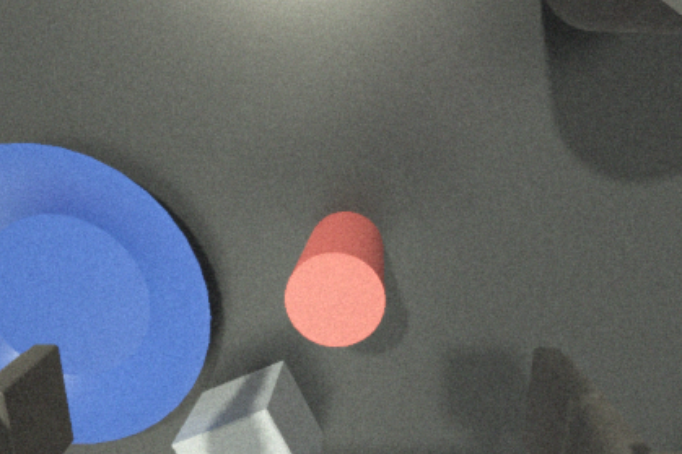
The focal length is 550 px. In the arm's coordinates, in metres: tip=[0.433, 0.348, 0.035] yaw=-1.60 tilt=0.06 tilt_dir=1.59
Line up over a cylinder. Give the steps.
Cylinder: at (339, 282)
Going straight down, the gripper lands at: (324, 300)
Gap right in the image ≈ 0.005 m
Gap up in the image ≈ 0.006 m
Image right, in the arm's axes = (cos(yaw), sin(yaw)) = (cos(-1.60), sin(-1.60)) = (-0.029, -1.000)
Image up, in the arm's axes = (-sin(yaw), cos(yaw)) = (1.000, -0.029)
Move = gap right × image right + gap up × image up = 0.005 × (-0.029, -1.000) + 0.006 × (1.000, -0.029) = (0.006, -0.005) m
New position = tip + move = (0.433, 0.348) + (0.006, -0.005) = (0.439, 0.343) m
Length of the move = √(0.006² + (-0.005)²) = 0.008 m
Lined up before moving (within 0.02 m)? 0.008 < 0.02, so yes
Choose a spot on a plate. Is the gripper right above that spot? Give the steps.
Plate: at (52, 280)
Going straight down, the gripper lands at: (324, 300)
Gap right in the image ≈ -0.138 m
Gap up in the image ≈ -0.019 m (measured parallel to the ground, though from here the point appears above the landing spot)
Image right, in the arm's axes = (cos(yaw), sin(yaw)) = (cos(-1.60), sin(-1.60)) = (-0.029, -1.000)
Image up, in the arm's axes = (-sin(yaw), cos(yaw)) = (1.000, -0.029)
Move = gap right × image right + gap up × image up = -0.138 × (-0.029, -1.000) + (-0.019) × (1.000, -0.029) = (-0.015, 0.139) m
New position = tip + move = (0.433, 0.348) + (-0.015, 0.139) = (0.418, 0.487) m
Length of the move = √((-0.015)² + 0.139²) = 0.140 m
Lined up (within 0.02 m)? 0.140 ≥ 0.02, so no
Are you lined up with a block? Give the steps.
Block: at (251, 445)
Going straight down, the gripper lands at: (324, 300)
Gap right in the image ≈ -0.034 m
Gap up in the image ≈ -0.077 m
Image right, in the arm's axes = (cos(yaw), sin(yaw)) = (cos(-1.60), sin(-1.60)) = (-0.029, -1.000)
Image up, in the arm's axes = (-sin(yaw), cos(yaw)) = (1.000, -0.029)
Move = gap right × image right + gap up × image up = -0.034 × (-0.029, -1.000) + (-0.077) × (1.000, -0.029) = (-0.076, 0.036) m
New position = tip + move = (0.433, 0.348) + (-0.076, 0.036) = (0.357, 0.384) m
Length of the move = √((-0.076)² + 0.036²) = 0.084 m
Lined up (within 0.02 m)? 0.084 ≥ 0.02, so no
